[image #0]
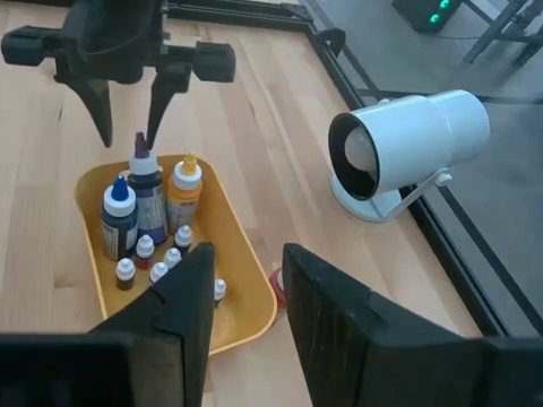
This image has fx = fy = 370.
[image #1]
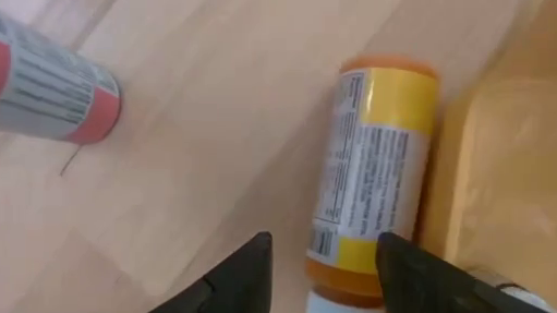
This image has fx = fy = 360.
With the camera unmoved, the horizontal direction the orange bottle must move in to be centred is left.
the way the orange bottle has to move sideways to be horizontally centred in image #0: right.
